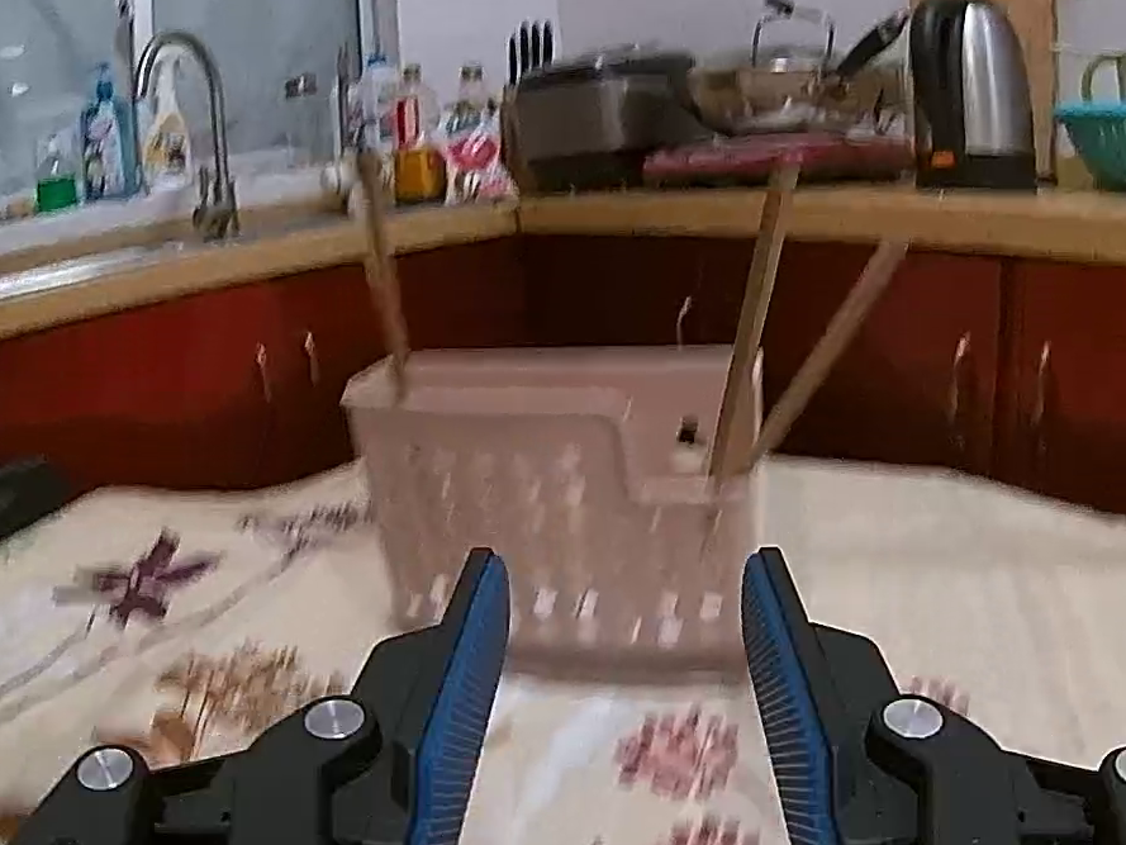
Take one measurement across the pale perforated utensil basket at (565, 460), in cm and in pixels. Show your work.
Physical size ~ 15.4 cm
Edges: (548, 350), (553, 666)
Size in the image = sqrt((553 - 548)**2 + (666 - 350)**2) = 316 px
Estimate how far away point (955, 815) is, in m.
0.06
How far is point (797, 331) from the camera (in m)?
0.81
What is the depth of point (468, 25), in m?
1.63
